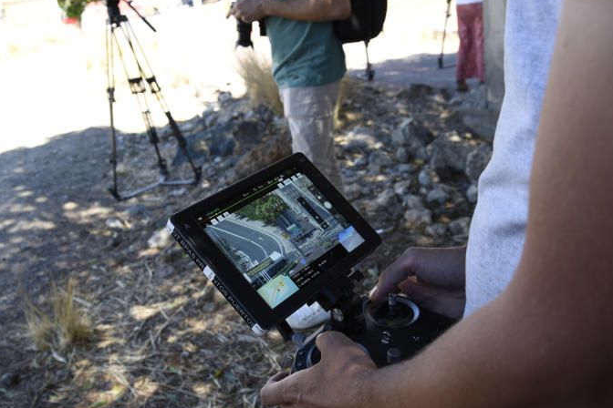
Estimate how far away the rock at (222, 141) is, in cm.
614.5
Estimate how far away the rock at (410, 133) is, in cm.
548.8
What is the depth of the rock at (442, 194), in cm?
435.5
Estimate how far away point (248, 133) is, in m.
6.11
